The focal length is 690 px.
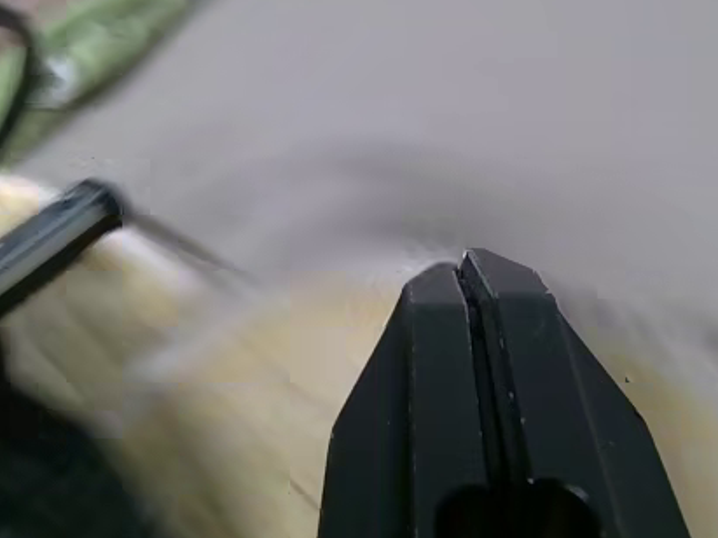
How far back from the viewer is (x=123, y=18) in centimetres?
40.1

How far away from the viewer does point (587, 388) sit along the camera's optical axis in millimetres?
67

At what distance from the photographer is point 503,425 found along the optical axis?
0.209 ft

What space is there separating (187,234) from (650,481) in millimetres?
202

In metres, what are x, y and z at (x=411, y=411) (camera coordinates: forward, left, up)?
(0.065, -0.005, -0.013)

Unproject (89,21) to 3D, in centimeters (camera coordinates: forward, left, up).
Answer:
(38.7, 15.1, 13.9)

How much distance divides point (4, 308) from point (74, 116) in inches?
10.46

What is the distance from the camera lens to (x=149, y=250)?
21.4cm

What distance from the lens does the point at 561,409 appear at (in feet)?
0.209

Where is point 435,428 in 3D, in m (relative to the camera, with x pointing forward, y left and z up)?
(0.063, -0.007, -0.015)

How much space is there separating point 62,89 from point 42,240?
244 millimetres

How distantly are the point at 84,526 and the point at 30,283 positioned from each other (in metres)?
0.063

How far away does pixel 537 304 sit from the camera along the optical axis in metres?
0.076

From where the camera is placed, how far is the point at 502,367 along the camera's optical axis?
2.69 inches

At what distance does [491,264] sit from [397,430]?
0.030 m

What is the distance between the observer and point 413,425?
6.3 centimetres

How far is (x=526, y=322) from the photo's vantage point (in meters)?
0.073

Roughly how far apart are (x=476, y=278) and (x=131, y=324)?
12.2cm
